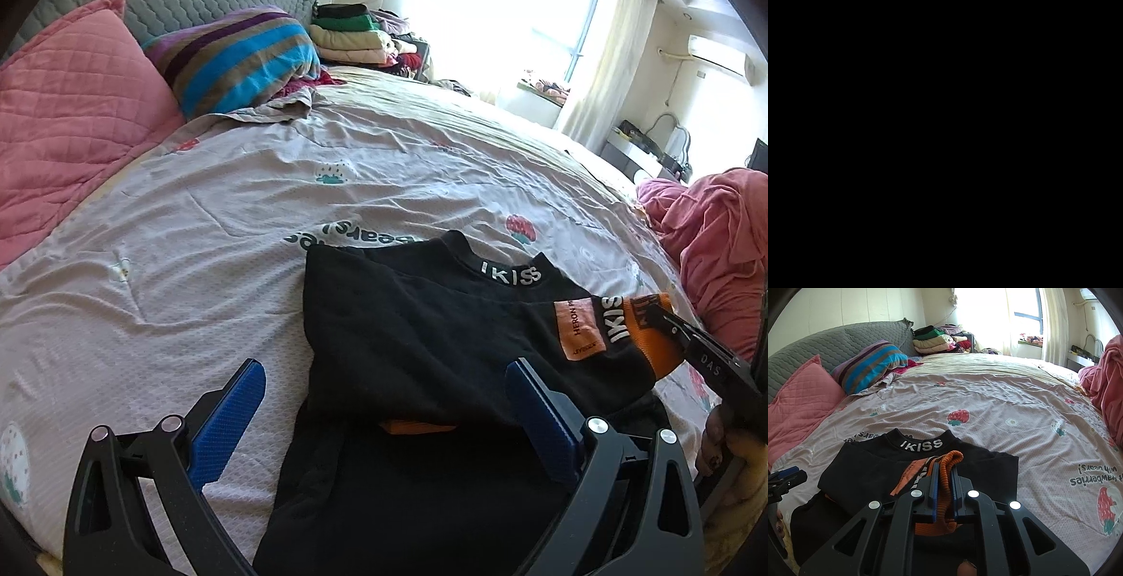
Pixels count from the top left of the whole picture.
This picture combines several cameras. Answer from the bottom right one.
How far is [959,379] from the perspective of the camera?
0.592 metres

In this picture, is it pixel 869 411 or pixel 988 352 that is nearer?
pixel 869 411

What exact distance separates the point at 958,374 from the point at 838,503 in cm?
65.4

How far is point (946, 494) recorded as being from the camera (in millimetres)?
90

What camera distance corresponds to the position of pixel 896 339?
121.3cm

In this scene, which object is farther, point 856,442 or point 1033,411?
point 1033,411

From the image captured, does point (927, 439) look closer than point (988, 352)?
Yes

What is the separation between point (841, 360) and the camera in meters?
0.686

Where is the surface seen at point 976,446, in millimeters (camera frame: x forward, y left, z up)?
(268, -63, -26)

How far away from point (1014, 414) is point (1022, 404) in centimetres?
7.4

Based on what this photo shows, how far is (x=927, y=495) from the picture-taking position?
7.3 cm

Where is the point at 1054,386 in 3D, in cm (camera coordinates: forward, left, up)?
(44.8, -51.1, 21.9)

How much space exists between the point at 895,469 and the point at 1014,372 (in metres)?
0.815

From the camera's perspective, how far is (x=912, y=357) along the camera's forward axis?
4.319 ft

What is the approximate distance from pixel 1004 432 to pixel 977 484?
162 millimetres

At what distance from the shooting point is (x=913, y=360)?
1.257m

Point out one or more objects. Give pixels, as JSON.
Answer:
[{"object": "pink blanket", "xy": [1105, 381]}, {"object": "orange ribbed sleeve cuff", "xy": [949, 465]}]

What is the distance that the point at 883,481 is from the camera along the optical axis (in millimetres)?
209
